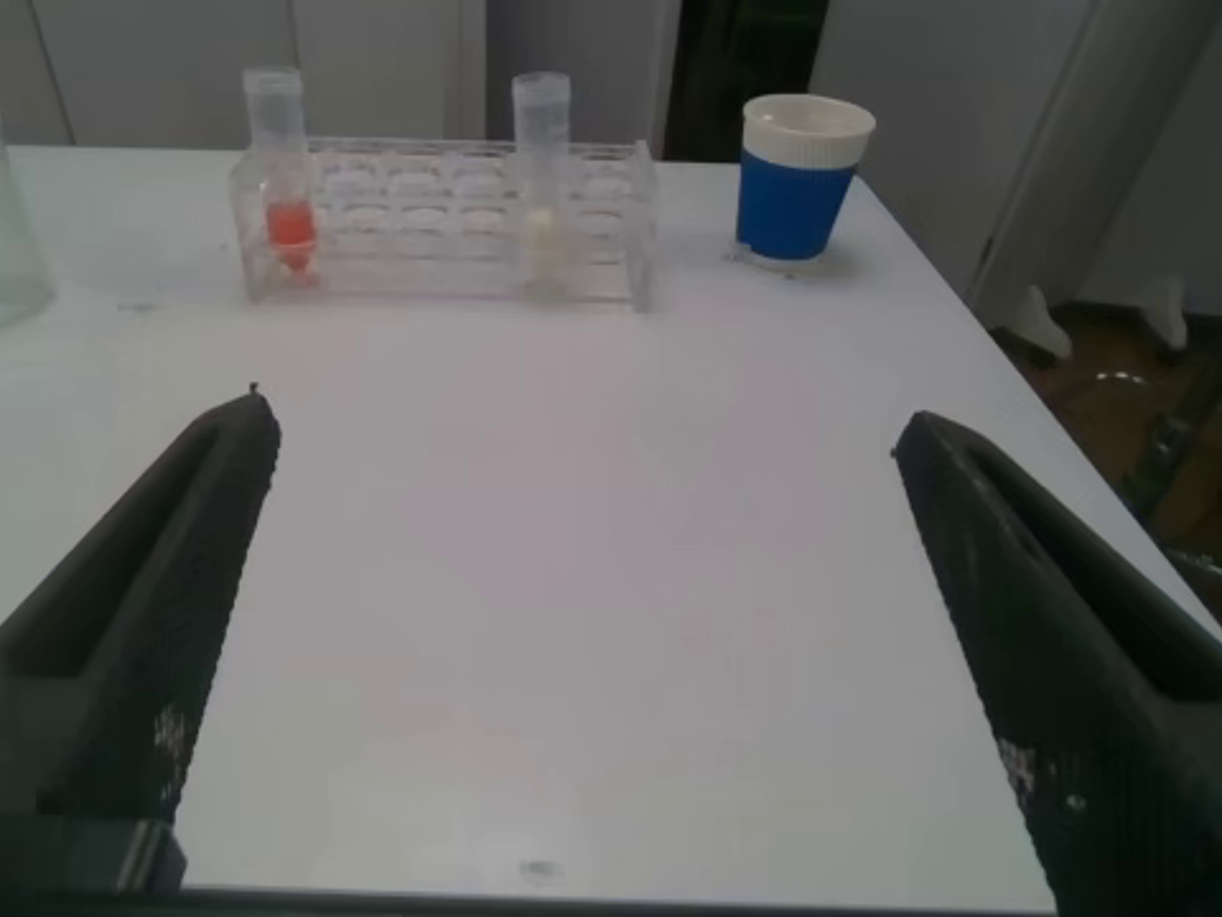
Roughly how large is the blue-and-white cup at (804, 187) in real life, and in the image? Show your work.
Actual size ≈ 10.1 cm
Opposite edges: (800, 260), (811, 95)
Apparent size = √((811 - 800)² + (260 - 95)²) = 165 px
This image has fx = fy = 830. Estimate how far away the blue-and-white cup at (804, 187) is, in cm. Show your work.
Depth = focal length × actual size / apparent size = 830 × 10.1 / 165 = 50.8 cm
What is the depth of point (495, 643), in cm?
30.5
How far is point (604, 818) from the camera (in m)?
0.255
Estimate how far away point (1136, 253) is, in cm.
177.1
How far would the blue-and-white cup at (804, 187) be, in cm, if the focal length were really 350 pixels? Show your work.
Depth = focal length × actual size / apparent size = 350 × 10.1 / 165 = 21.4 cm
